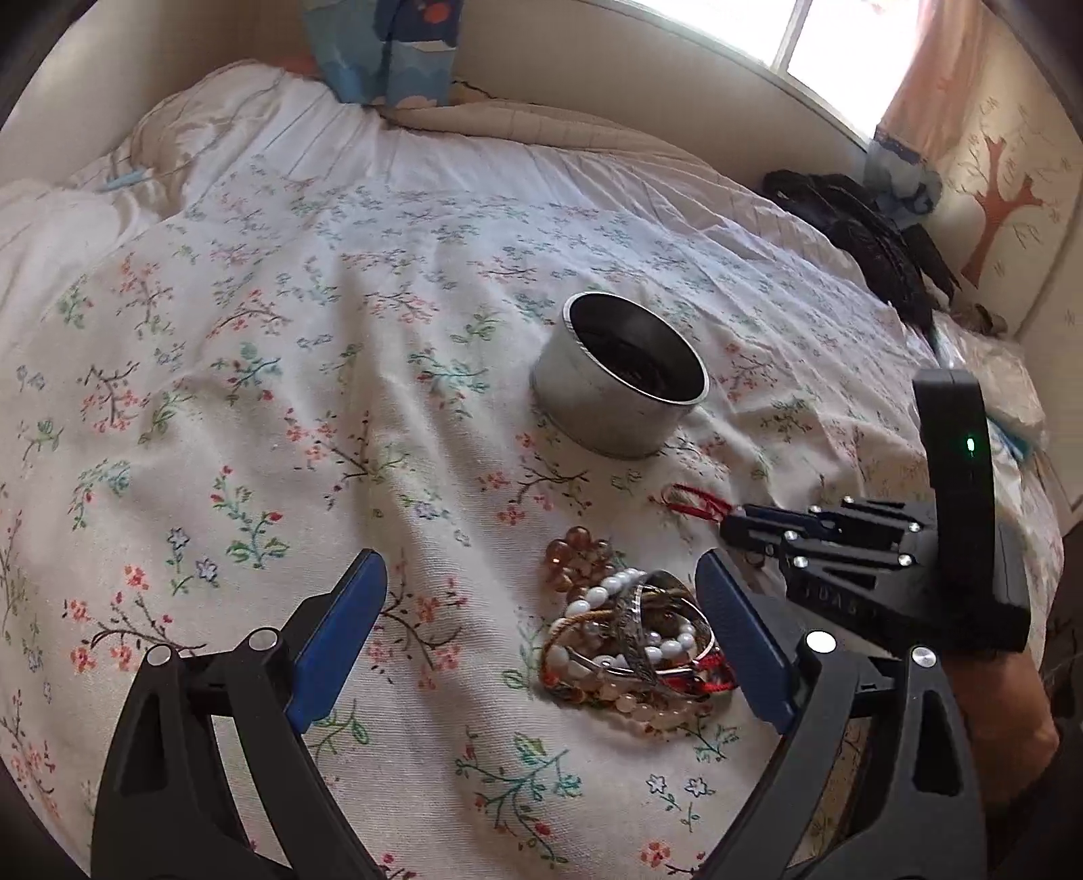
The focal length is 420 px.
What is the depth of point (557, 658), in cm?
13.6
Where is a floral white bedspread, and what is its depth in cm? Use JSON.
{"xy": [269, 355], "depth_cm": 19.7}
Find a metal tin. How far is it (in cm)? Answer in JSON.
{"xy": [622, 407], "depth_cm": 21.1}
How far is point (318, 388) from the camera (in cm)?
21.3
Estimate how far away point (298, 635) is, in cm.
7.0
